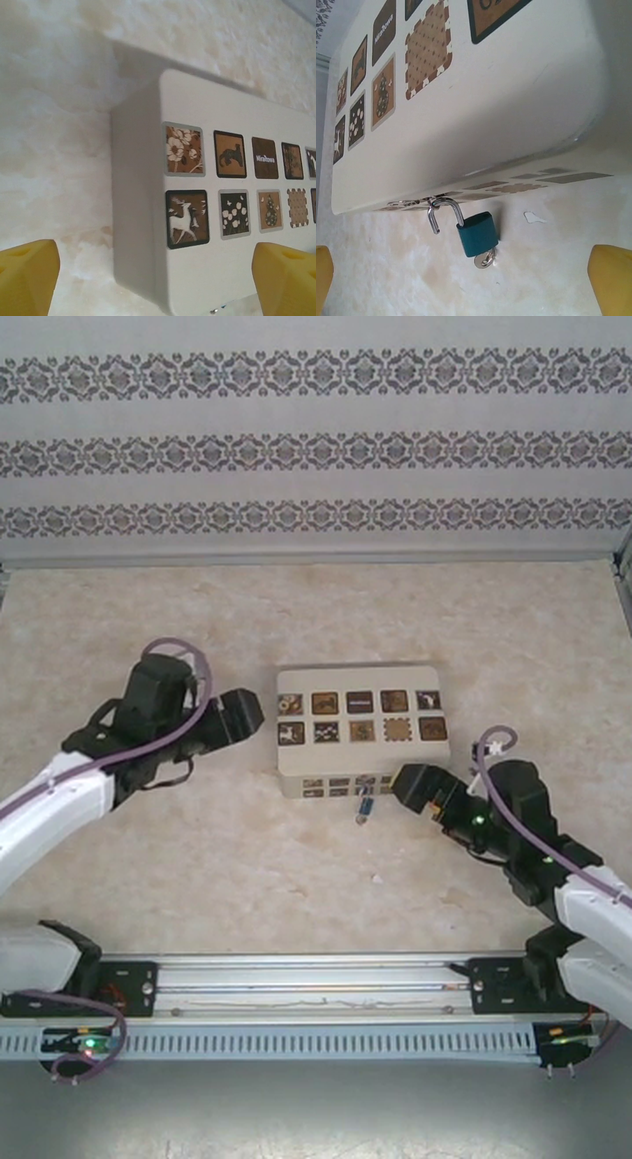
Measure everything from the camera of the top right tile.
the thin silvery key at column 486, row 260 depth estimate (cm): 19.0
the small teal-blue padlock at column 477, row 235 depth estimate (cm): 16.9
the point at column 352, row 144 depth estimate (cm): 19.4
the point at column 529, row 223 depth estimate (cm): 16.7
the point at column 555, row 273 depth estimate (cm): 15.0
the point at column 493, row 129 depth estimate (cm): 8.4
